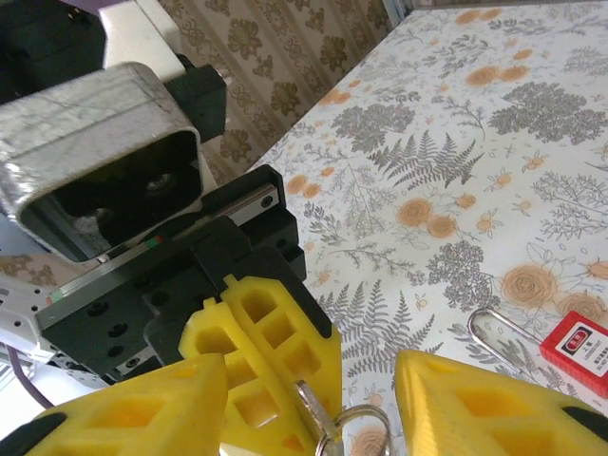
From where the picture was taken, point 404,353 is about 87 mm away.
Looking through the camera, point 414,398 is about 79 mm away.
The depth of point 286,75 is 741 mm.
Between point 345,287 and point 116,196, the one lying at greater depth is point 345,287.
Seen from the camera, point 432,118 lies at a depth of 512 mm.
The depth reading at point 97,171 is 87 mm.
